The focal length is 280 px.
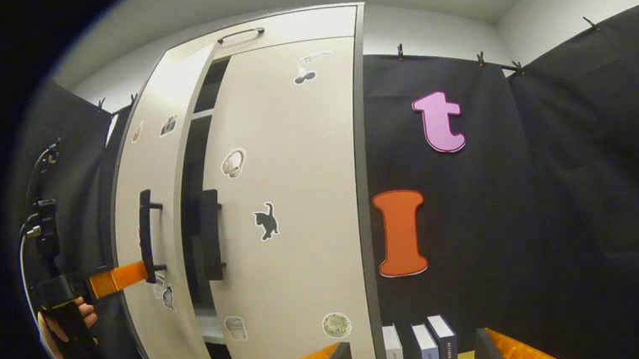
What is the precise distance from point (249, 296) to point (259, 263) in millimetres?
60

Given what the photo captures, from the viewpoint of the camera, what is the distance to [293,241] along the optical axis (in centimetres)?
36.8

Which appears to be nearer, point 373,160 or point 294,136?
point 294,136

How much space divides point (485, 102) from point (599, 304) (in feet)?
3.084

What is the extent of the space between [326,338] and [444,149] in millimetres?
769

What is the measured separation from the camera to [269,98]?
43.4 centimetres

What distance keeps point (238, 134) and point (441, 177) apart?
2.210 ft

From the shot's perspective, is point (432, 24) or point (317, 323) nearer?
point (317, 323)

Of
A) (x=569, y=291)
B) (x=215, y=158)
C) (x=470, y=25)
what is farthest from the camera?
(x=470, y=25)

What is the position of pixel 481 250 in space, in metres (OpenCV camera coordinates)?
(0.534, 0.262, 0.752)

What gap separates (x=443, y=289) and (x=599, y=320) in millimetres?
578

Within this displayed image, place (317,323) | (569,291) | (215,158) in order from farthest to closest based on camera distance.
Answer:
(569,291) → (215,158) → (317,323)

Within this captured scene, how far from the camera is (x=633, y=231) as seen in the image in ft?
1.108

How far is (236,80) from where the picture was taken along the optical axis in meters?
0.462

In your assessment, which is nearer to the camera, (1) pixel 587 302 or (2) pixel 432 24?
(1) pixel 587 302

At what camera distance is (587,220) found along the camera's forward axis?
51.2 cm

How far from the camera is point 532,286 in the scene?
2.201 feet

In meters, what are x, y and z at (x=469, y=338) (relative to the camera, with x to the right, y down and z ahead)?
(0.507, 0.649, 0.700)

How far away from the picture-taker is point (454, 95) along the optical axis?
35.61 inches

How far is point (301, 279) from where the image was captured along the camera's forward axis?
0.354m

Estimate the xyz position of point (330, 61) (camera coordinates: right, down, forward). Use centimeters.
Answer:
(0.3, -23.7, 44.0)

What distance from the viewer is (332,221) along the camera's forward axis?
36.6cm

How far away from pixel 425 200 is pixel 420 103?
1.337 feet
